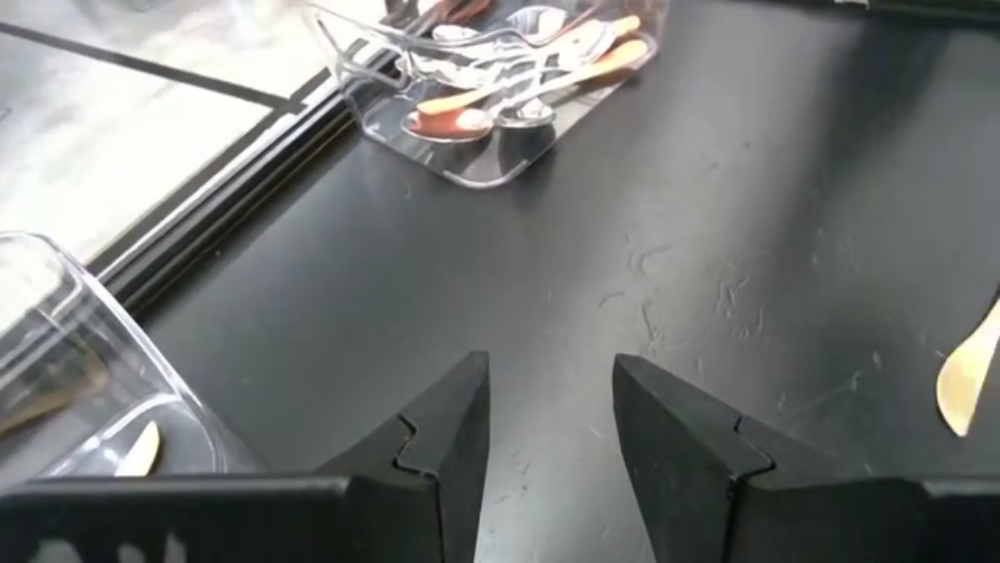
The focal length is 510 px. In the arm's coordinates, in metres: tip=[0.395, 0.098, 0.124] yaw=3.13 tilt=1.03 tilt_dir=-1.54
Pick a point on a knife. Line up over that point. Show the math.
Knife: pixel (136, 462)
Where the gripper would land: (553, 526)
Gap right in the picture ≈ -0.194 m
Gap up in the picture ≈ 0.031 m
Picture right, in the arm's axes = (cos(yaw), sin(yaw)) = (cos(3.13), sin(3.13)) = (-1.000, 0.012)
Picture up, in the arm's axes = (-sin(yaw), cos(yaw)) = (-0.012, -1.000)
Move = gap right · picture right + gap up · picture up = -0.194 · (-1.000, 0.012) + 0.031 · (-0.012, -1.000) = (0.194, -0.033) m
Goal = tip + move = (0.395, 0.098) + (0.194, -0.033) = (0.589, 0.065) m
Length of the move = √(0.194² + (-0.033)²) = 0.197 m
Lined up before the move (within 0.02 m)? 0.197 ≥ 0.02, so no
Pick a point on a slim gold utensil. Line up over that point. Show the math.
Slim gold utensil: pixel (966, 365)
Where the gripper would land: (553, 526)
Gap right in the picture ≈ 0.194 m
Gap up in the picture ≈ 0.064 m
Picture right, in the arm's axes = (cos(yaw), sin(yaw)) = (cos(3.13), sin(3.13)) = (-1.000, 0.012)
Picture up, in the arm's axes = (-sin(yaw), cos(yaw)) = (-0.012, -1.000)
Move = gap right · picture right + gap up · picture up = 0.194 · (-1.000, 0.012) + 0.064 · (-0.012, -1.000) = (-0.195, -0.062) m
Goal = tip + move = (0.395, 0.098) + (-0.195, -0.062) = (0.200, 0.036) m
Length of the move = √((-0.195)² + (-0.062)²) = 0.205 m
Lined up before the move (within 0.02 m)? 0.205 ≥ 0.02, so no
